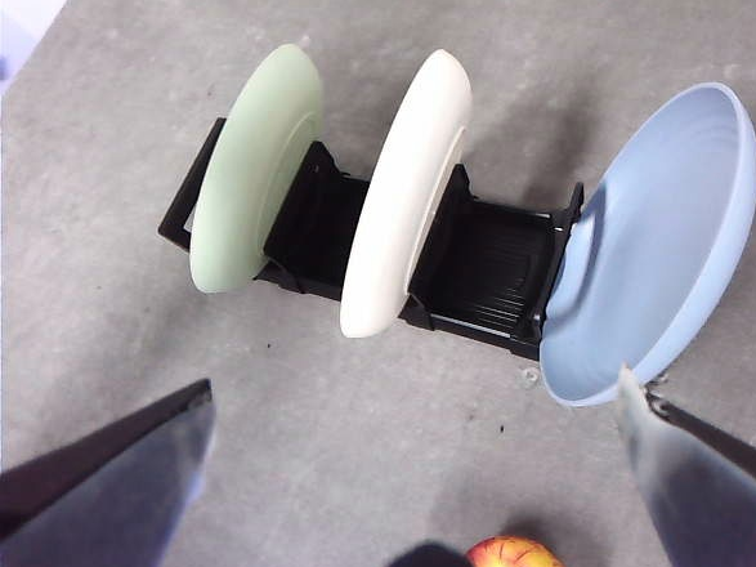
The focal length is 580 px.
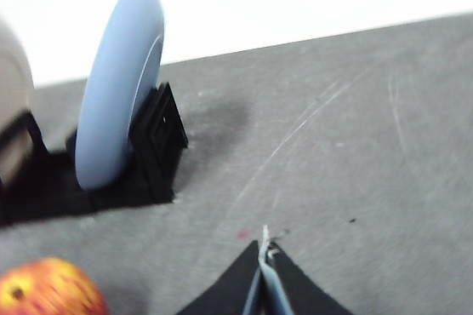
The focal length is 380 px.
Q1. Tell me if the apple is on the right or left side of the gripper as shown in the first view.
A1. right

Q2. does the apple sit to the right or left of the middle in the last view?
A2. left

